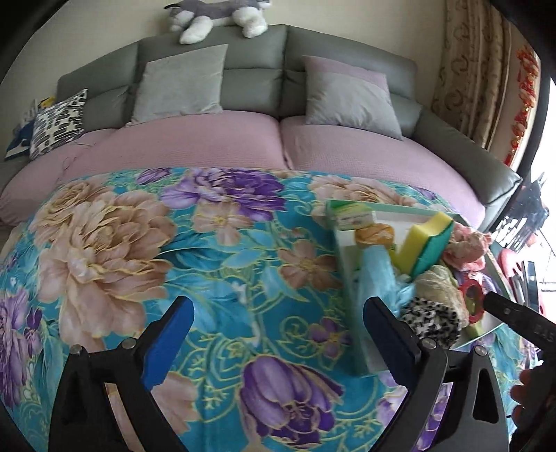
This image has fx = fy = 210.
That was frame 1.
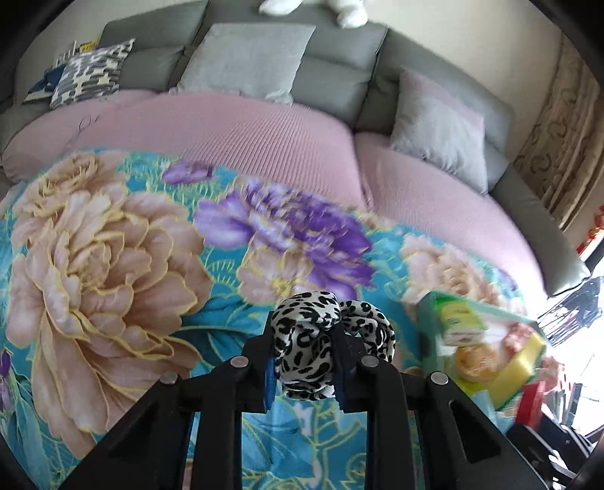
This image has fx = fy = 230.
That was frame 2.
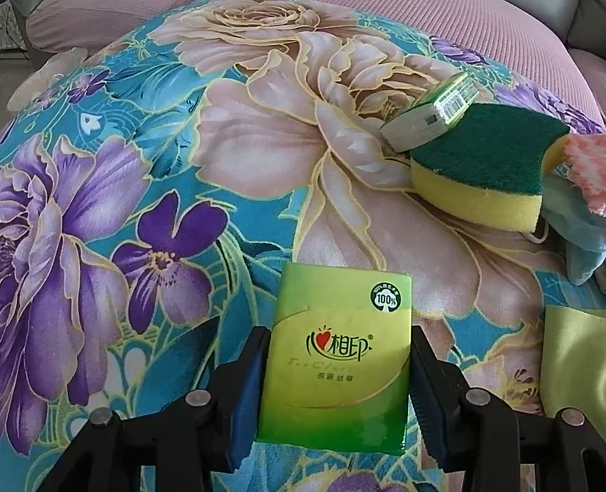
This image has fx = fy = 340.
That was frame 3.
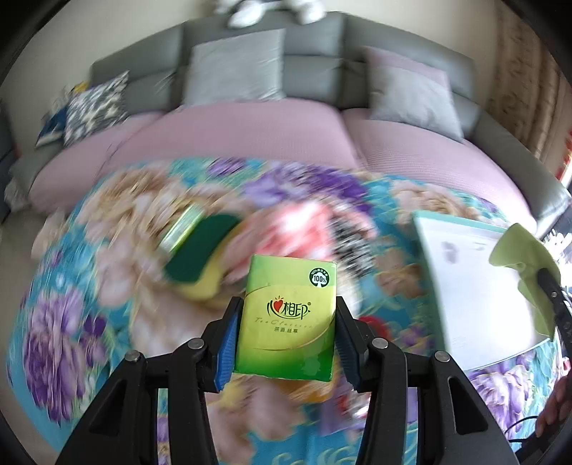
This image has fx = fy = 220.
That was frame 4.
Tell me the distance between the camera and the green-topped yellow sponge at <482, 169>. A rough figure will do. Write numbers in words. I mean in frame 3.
Fifteen centimetres.
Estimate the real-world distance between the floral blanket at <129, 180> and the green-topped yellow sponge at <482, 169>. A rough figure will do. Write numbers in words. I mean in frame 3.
Twenty centimetres.
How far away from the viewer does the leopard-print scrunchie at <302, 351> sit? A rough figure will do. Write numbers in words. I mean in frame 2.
Ten centimetres.
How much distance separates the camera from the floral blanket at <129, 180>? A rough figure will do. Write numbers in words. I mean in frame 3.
Eighteen centimetres.
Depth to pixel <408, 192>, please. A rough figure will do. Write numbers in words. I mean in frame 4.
Thirty-five centimetres.
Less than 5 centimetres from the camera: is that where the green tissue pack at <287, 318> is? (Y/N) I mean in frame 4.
N.
